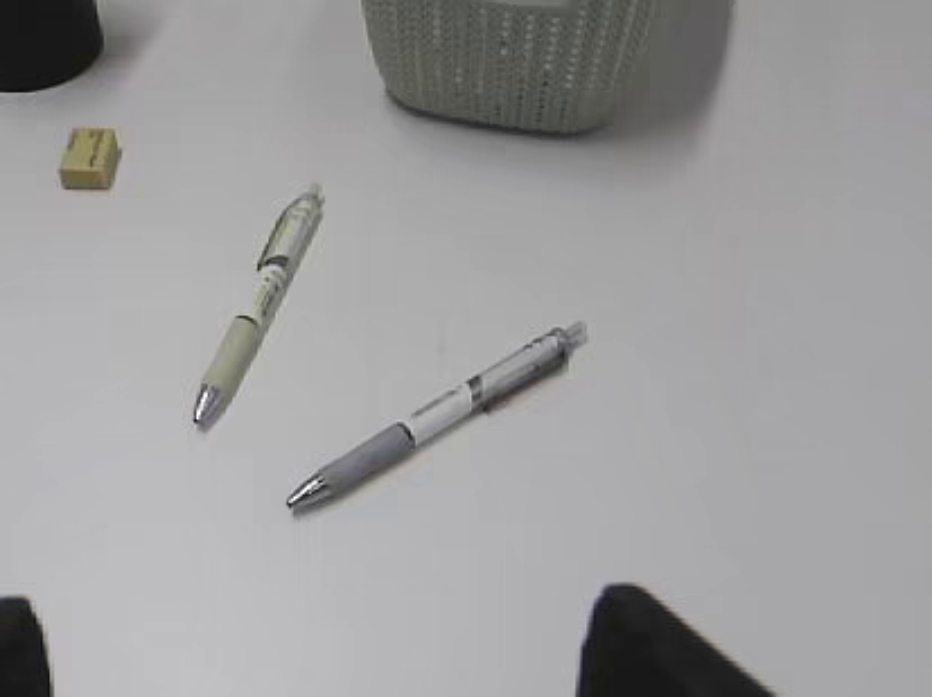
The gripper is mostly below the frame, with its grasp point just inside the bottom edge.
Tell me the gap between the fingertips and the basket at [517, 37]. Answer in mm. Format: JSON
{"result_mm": 417}
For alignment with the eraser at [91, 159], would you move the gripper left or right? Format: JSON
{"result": "left"}
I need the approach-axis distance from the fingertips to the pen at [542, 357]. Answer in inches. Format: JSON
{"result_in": 12.0}
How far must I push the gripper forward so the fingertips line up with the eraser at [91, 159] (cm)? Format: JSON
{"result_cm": 42.4}
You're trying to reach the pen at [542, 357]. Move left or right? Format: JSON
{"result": "right"}
